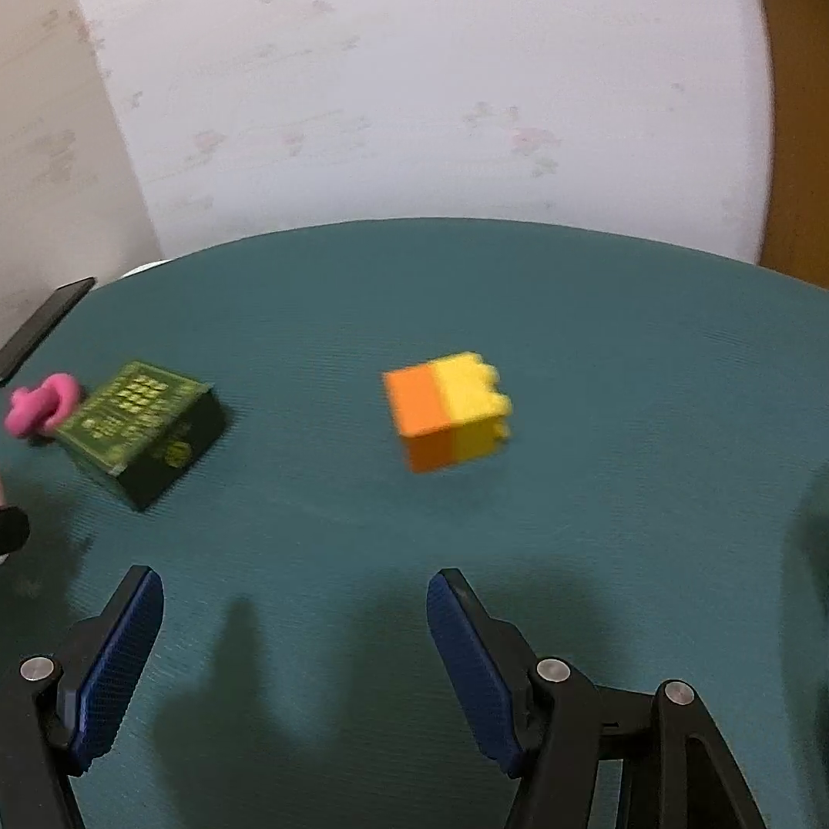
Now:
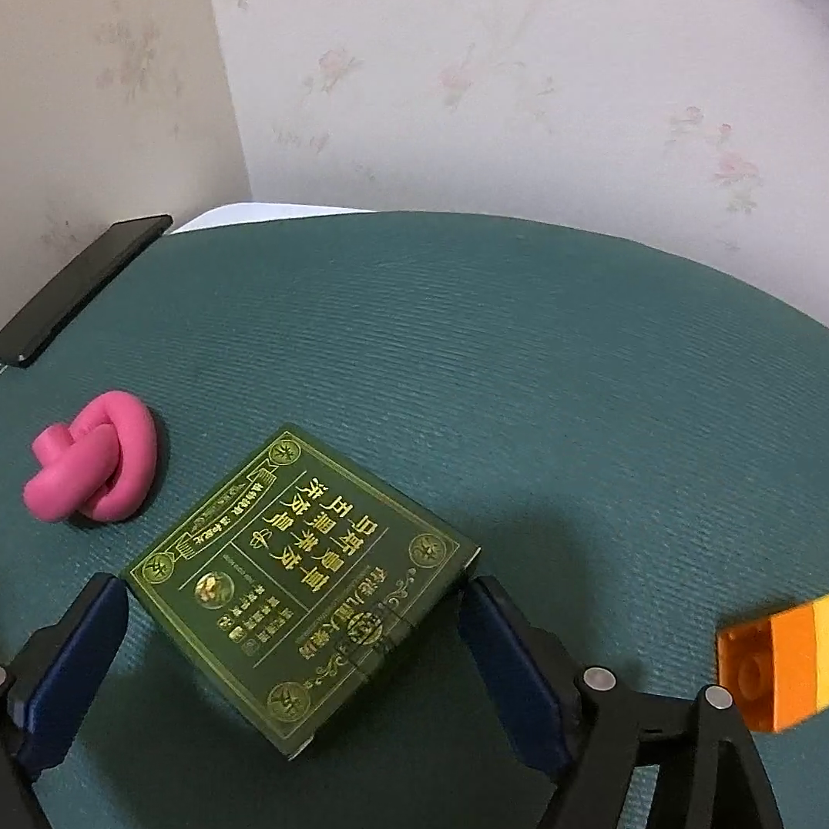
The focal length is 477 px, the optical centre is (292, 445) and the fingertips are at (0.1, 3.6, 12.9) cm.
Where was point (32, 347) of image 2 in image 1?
[7, 372]
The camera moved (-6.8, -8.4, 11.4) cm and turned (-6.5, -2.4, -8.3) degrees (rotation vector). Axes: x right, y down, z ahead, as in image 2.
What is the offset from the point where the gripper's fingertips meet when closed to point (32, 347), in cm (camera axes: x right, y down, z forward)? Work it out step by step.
Match in image 1: (7, 372)
Lens distortion: too large to triangulate
Depth ≈ 25.6 cm
Right of the camera ≈ -15.9 cm
Down from the camera ≈ -6.0 cm
From the fingertips = (right, down, depth) - fingertips = (-15.9, -6.0, 25.6) - (0.1, 3.6, 12.9) = (-16.0, -9.6, 12.7) cm
Between the fingers? no
